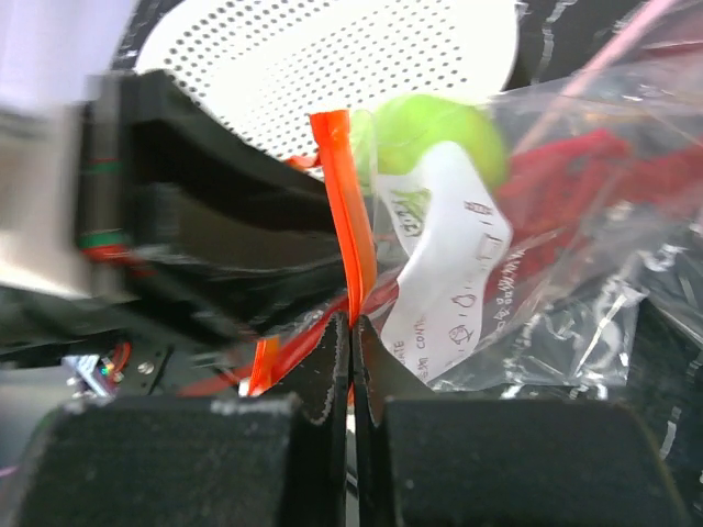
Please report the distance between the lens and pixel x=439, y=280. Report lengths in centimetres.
16 centimetres
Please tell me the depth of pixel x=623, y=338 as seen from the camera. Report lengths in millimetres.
288 millimetres
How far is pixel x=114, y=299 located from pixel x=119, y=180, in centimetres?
3 centimetres
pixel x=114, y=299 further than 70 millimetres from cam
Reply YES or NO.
YES
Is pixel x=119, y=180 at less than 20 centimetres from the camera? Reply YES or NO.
YES
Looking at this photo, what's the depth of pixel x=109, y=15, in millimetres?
617 millimetres
